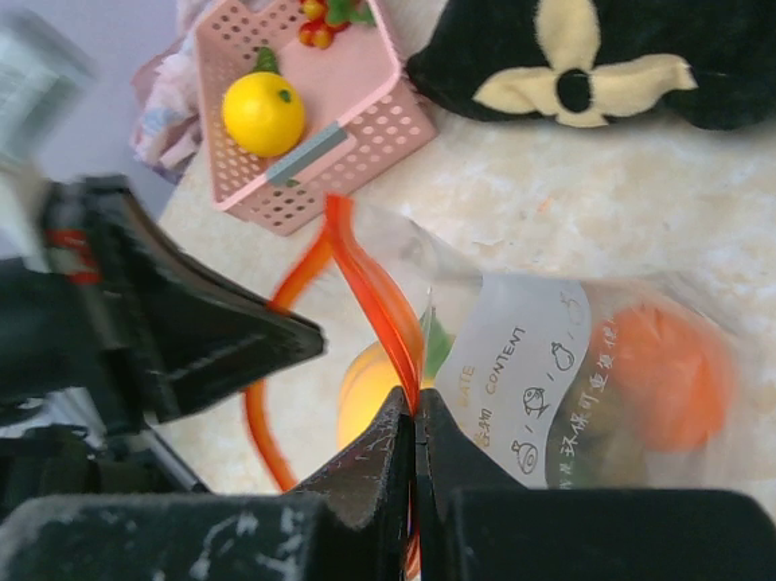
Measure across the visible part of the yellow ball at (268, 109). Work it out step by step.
True size ~ 7.8 cm
Edge pixels: (237, 141), (292, 86)
Size in pixels = sqrt((292 - 237)**2 + (141 - 86)**2) = 78 px
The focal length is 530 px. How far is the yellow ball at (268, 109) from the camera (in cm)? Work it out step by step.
Depth = focal length * true size / size in pixels = 530 * 7.8 / 78 = 53.0 cm
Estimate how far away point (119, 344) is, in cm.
19.8
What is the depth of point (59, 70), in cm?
15.9
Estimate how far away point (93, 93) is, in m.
0.625
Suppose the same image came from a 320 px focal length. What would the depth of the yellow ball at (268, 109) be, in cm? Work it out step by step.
Depth = focal length * true size / size in pixels = 320 * 7.8 / 78 = 32.0 cm
